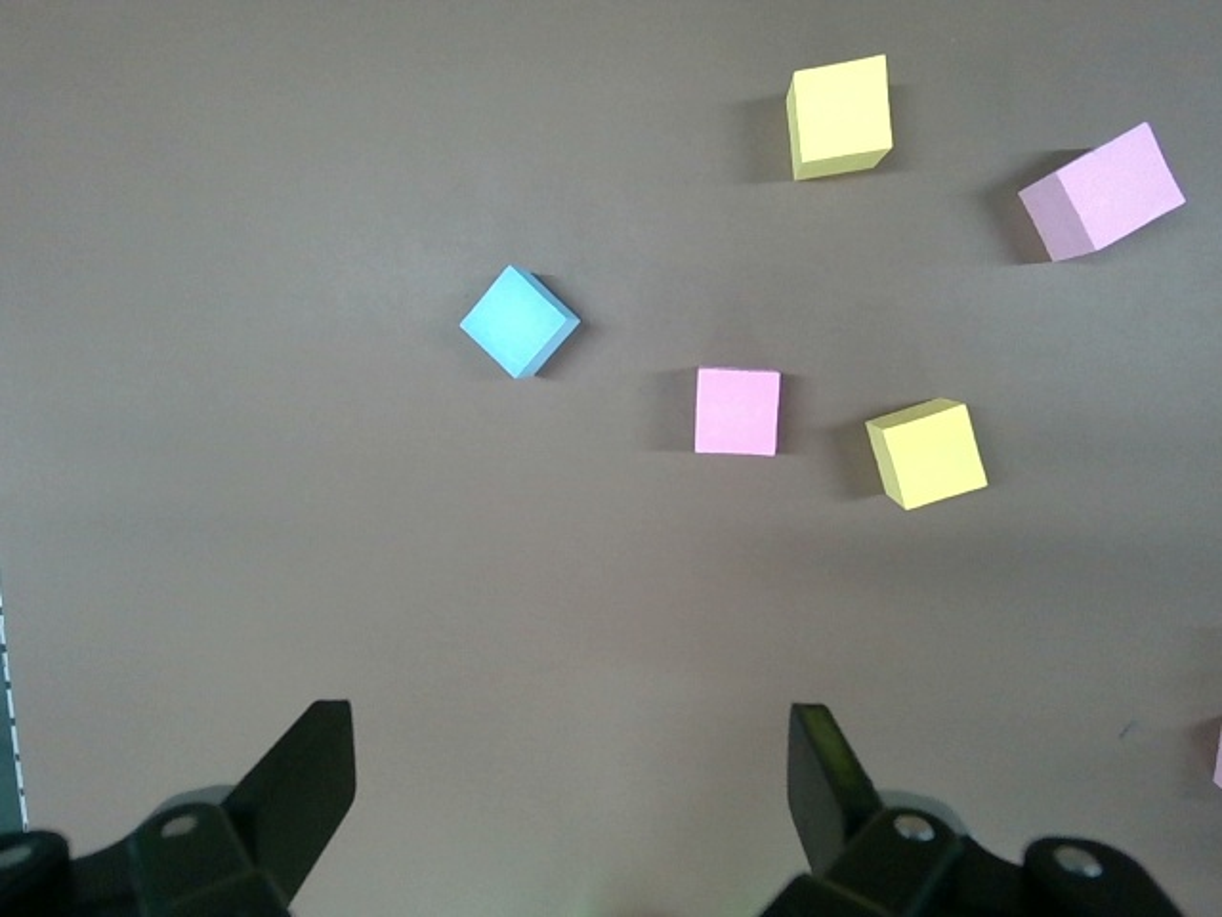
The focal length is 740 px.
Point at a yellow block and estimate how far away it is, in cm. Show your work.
Location: (837, 104)
Opposite edges: (788, 122), (889, 113)
Apparent size = sqrt((889 - 788)**2 + (122 - 113)**2) = 101 px
True size ~ 6.7 cm
Depth = focal length * true size / apparent size = 740 * 6.7 / 101 = 49.1 cm
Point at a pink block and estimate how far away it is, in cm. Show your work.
Location: (736, 400)
Opposite edges: (734, 454), (739, 370)
Apparent size = sqrt((739 - 734)**2 + (454 - 370)**2) = 84 px
True size ~ 6.2 cm
Depth = focal length * true size / apparent size = 740 * 6.2 / 84 = 54.6 cm
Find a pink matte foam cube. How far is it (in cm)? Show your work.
Location: (1114, 190)
Opposite edges: (1081, 156), (1124, 235)
Apparent size = sqrt((1124 - 1081)**2 + (235 - 156)**2) = 90 px
True size ~ 6.0 cm
Depth = focal length * true size / apparent size = 740 * 6.0 / 90 = 49.3 cm
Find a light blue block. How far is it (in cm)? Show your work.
Location: (520, 323)
Opposite edges: (486, 292), (550, 352)
Apparent size = sqrt((550 - 486)**2 + (352 - 292)**2) = 88 px
True size ~ 6.5 cm
Depth = focal length * true size / apparent size = 740 * 6.5 / 88 = 54.7 cm
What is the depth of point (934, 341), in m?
0.577
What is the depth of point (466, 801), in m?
0.699
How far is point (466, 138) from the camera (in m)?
0.596
